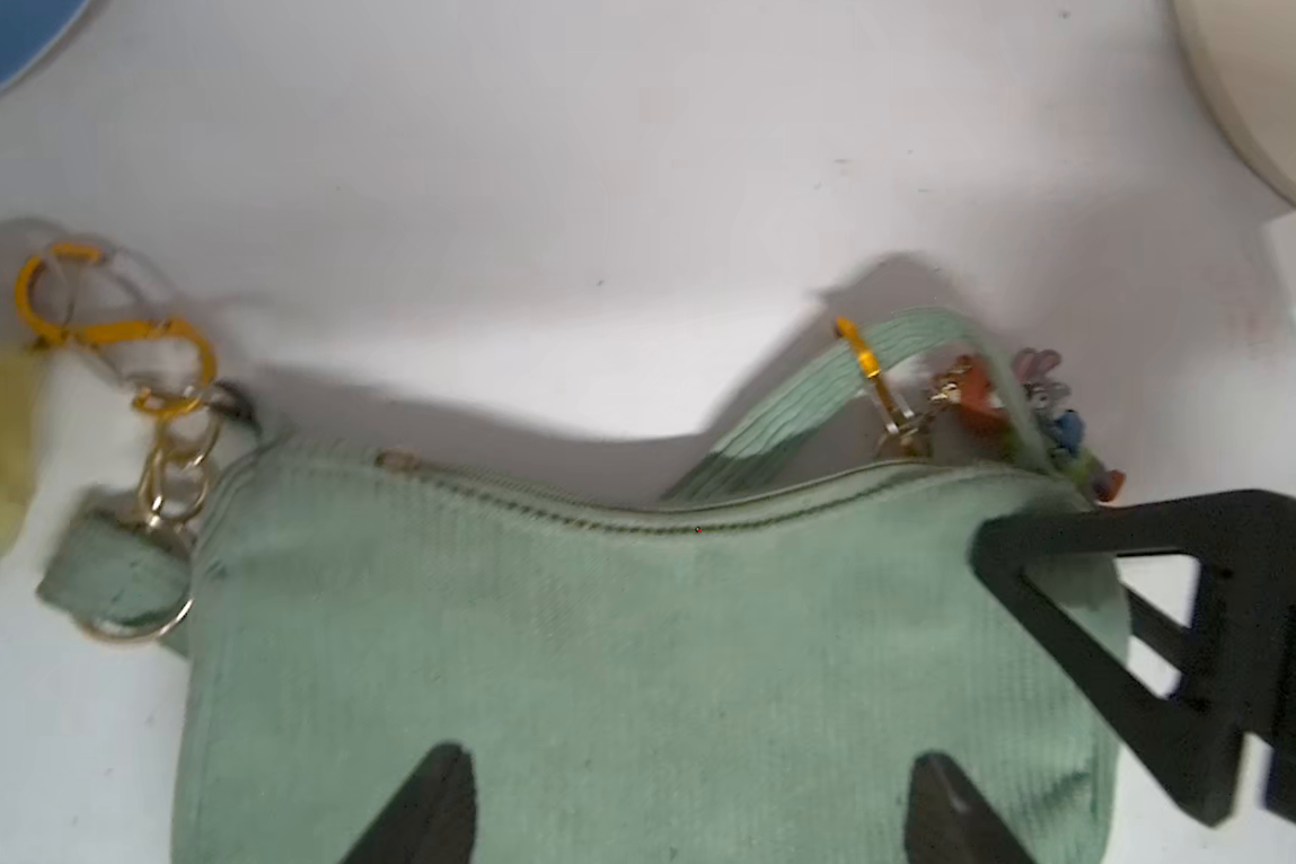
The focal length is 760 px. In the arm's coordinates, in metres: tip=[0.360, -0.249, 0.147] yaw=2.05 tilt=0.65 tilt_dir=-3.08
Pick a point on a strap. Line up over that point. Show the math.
Strap: pixel (751, 453)
Going straight down, the gripper lands at: (574, 607)
Offset right in the image ~ 0.056 m
Offset up in the image ~ 0.037 m
Image right, in the arm's axes = (cos(yaw), sin(yaw)) = (cos(2.05), sin(2.05)) = (-0.461, 0.887)
Image up, in the arm's axes = (-sin(yaw), cos(yaw)) = (-0.887, -0.461)
Move = offset right * image right + offset up * image up = 0.056 * (-0.461, 0.887) + 0.037 * (-0.887, -0.461) = (-0.059, 0.033) m
Target = tip + move = (0.360, -0.249) + (-0.059, 0.033) = (0.301, -0.216) m
Length of the move = sqrt((-0.059)**2 + 0.033**2) = 0.068 m
Lined up before moving (within 0.02 m)? 0.068 >= 0.02, so no
